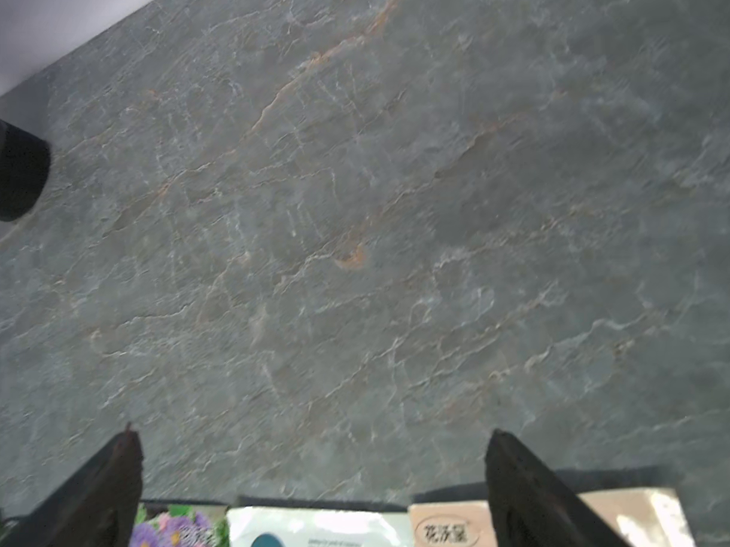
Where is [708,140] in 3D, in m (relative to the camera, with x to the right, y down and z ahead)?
(0.168, -0.063, 0.222)

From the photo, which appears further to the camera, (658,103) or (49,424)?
(49,424)

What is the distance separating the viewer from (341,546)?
23.4 centimetres

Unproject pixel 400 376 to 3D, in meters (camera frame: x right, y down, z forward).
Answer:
(0.018, 0.054, 0.241)

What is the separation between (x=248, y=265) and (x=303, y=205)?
2.19 inches

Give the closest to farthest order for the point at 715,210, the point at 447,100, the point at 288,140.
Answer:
the point at 715,210 < the point at 447,100 < the point at 288,140

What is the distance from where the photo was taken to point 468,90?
26.0cm

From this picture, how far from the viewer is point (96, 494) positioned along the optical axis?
0.258ft

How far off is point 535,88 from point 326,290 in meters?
0.170

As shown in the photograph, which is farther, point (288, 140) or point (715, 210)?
point (288, 140)

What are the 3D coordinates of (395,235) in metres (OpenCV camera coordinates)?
(0.018, -0.023, 0.256)

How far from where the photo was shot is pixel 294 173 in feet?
0.929

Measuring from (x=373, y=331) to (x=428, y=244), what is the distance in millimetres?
59

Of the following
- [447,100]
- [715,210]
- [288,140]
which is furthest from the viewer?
[288,140]

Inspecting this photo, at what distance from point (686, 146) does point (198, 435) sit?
0.321 metres

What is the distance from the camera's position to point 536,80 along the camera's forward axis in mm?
250

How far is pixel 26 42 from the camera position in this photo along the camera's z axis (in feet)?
1.237

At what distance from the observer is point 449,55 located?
267 millimetres

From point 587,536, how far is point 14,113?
600 millimetres

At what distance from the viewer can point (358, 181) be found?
269 mm

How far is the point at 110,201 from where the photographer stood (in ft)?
1.088

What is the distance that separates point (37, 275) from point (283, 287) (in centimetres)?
26.4
